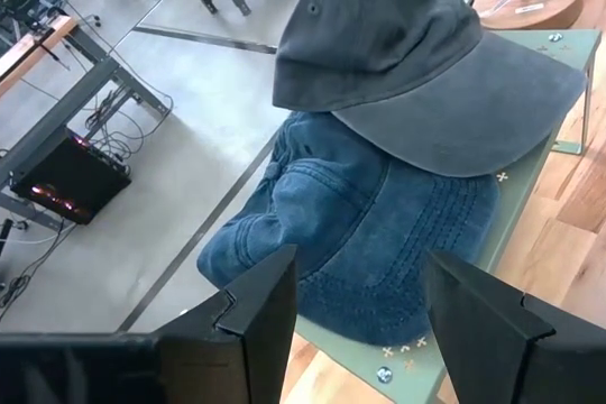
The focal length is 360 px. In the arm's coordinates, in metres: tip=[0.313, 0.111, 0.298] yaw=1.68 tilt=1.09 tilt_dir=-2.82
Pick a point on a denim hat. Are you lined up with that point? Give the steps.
Denim hat: at (380, 237)
Going straight down, the gripper lands at: (438, 383)
Offset right in the image ≈ -0.013 m
Offset up in the image ≈ 0.075 m
Image right, in the arm's axes = (cos(yaw), sin(yaw)) = (cos(1.68), sin(1.68)) = (-0.109, 0.994)
Image up, in the arm's axes = (-sin(yaw), cos(yaw)) = (-0.994, -0.109)
Move = offset right * image right + offset up * image up = -0.013 * (-0.109, 0.994) + 0.075 * (-0.994, -0.109) = (-0.073, -0.021) m
New position = tip + move = (0.313, 0.111) + (-0.073, -0.021) = (0.240, 0.090) m
Length of the move = sqrt((-0.073)^2 + (-0.021)^2) = 0.076 m
Lined up (within 0.02 m)? 0.076 >= 0.02, so no
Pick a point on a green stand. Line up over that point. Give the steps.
Green stand: at (574, 48)
Going straight down, the gripper lands at: (438, 383)
Offset right in the image ≈ 0.157 m
Offset up in the image ≈ 0.224 m
Image right, in the arm's axes = (cos(yaw), sin(yaw)) = (cos(1.68), sin(1.68)) = (-0.109, 0.994)
Image up, in the arm's axes = (-sin(yaw), cos(yaw)) = (-0.994, -0.109)
Move = offset right * image right + offset up * image up = 0.157 * (-0.109, 0.994) + 0.224 * (-0.994, -0.109) = (-0.240, 0.132) m
New position = tip + move = (0.313, 0.111) + (-0.240, 0.132) = (0.073, 0.243) m
Length of the move = sqrt((-0.240)^2 + 0.132^2) = 0.274 m
Lined up before moving (within 0.02 m)? 0.274 >= 0.02, so no
